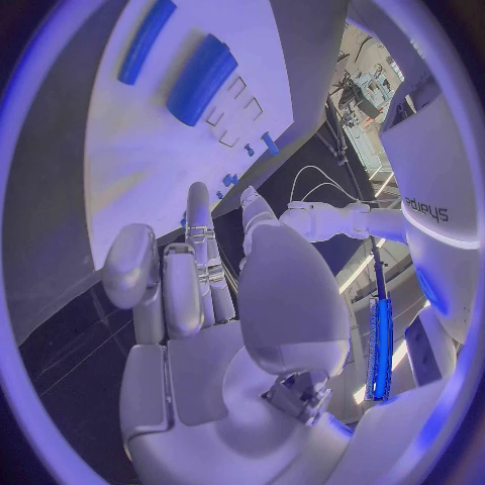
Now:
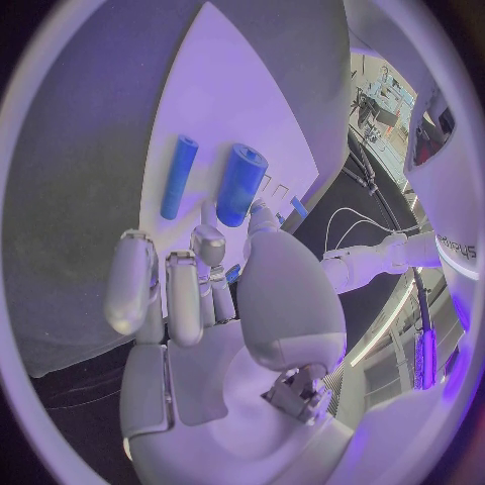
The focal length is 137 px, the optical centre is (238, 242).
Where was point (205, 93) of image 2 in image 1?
out of view
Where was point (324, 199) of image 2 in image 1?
[294, 158]
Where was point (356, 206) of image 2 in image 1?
[324, 171]
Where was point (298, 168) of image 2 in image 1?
[275, 100]
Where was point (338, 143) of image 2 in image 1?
[318, 100]
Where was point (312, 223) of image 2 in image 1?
[279, 179]
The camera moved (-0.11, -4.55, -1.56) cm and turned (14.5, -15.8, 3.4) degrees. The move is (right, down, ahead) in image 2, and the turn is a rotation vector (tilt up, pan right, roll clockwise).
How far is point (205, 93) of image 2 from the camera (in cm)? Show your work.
Same point in image 1: out of view, so can't triangulate
Depth ≈ 6.5 cm
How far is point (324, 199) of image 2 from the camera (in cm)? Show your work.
Same point in image 1: (294, 158)
Lens distortion: too large to triangulate
Depth ≈ 68.4 cm
